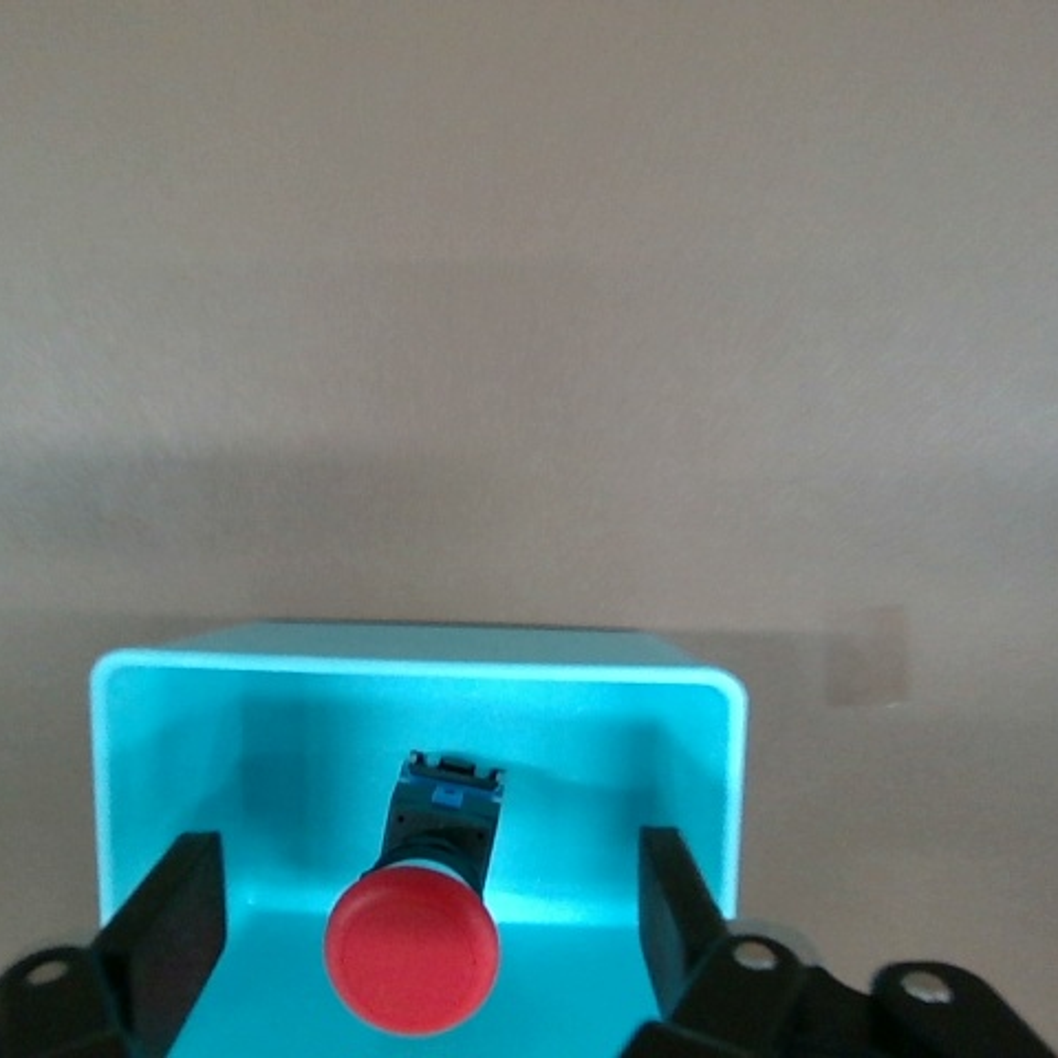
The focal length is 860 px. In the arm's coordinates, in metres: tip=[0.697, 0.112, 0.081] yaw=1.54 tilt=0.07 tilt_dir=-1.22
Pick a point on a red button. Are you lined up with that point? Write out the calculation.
Red button: pixel (415, 944)
Going straight down, the gripper lands at: (475, 707)
Error right in the image ≈ -0.008 m
Error up in the image ≈ -0.028 m
Image right, in the arm's axes = (cos(yaw), sin(yaw)) = (cos(1.54), sin(1.54)) = (0.031, 1.000)
Image up, in the arm's axes = (-sin(yaw), cos(yaw)) = (-1.000, 0.031)
Move = error right × image right + error up × image up = -0.008 × (0.031, 1.000) + (-0.028) × (-1.000, 0.031) = (0.028, -0.009) m
New position = tip + move = (0.697, 0.112) + (0.028, -0.009) = (0.725, 0.103) m
Distance to move = √(0.028² + (-0.009)²) = 0.029 m
Lined up (within 0.02 m)? 0.029 ≥ 0.02, so no
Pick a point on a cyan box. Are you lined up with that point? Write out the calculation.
Cyan box: pixel (415, 668)
Going straight down, the gripper lands at: (475, 707)
Error right in the image ≈ -0.010 m
Error up in the image ≈ 0.027 m
Image right, in the arm's axes = (cos(yaw), sin(yaw)) = (cos(1.54), sin(1.54)) = (0.031, 1.000)
Image up, in the arm's axes = (-sin(yaw), cos(yaw)) = (-1.000, 0.031)
Move = error right × image right + error up × image up = -0.010 × (0.031, 1.000) + 0.027 × (-1.000, 0.031) = (-0.027, -0.009) m
New position = tip + move = (0.697, 0.112) + (-0.027, -0.009) = (0.670, 0.103) m
Distance to move = √((-0.027)² + (-0.009)²) = 0.028 m
Lined up (within 0.02 m)? 0.028 ≥ 0.02, so no
